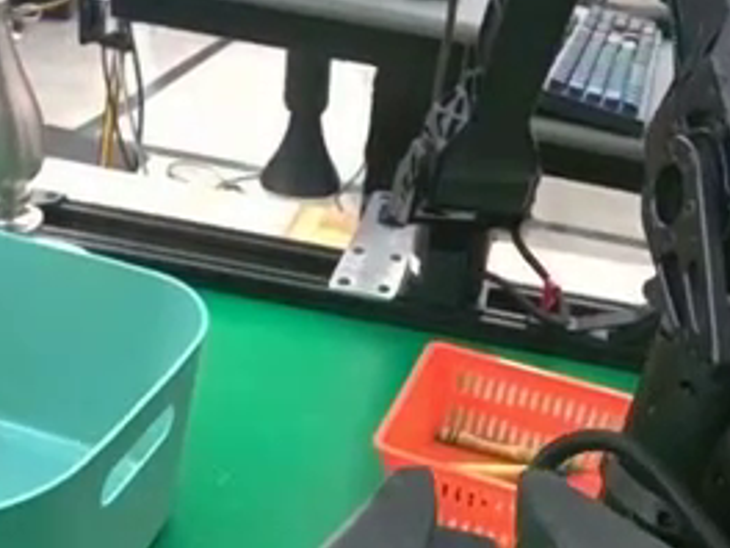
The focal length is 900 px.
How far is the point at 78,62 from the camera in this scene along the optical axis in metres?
3.724

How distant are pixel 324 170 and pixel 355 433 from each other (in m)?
2.355

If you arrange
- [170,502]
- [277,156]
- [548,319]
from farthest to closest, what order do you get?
[277,156], [548,319], [170,502]

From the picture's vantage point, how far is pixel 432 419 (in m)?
0.536

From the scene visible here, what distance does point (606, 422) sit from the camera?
0.520 metres

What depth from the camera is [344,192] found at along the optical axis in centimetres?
289.5

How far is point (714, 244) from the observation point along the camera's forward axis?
24.7 cm

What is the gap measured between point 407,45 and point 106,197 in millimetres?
355

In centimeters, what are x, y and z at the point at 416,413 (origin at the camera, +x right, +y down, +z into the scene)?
(2.9, 8.0, 50.6)

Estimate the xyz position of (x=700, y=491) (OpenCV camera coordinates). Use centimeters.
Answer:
(9.8, 6.3, 25.2)

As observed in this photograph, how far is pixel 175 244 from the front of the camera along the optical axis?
2.355ft

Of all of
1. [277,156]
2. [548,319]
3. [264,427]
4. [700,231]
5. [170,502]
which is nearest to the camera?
[700,231]

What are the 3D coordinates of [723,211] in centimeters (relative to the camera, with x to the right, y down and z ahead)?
(10.0, -1.7, 24.9)

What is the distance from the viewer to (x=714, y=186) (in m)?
0.252

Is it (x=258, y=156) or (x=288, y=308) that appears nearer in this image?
(x=288, y=308)

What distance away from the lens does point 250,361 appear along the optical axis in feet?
1.981

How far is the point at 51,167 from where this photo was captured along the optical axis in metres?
0.821

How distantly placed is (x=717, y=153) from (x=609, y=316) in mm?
401

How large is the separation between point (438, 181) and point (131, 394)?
241mm

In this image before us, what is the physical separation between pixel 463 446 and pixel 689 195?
31.2 cm

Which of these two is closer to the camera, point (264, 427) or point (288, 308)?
point (264, 427)

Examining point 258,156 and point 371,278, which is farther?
point 258,156

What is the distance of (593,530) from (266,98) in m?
3.605
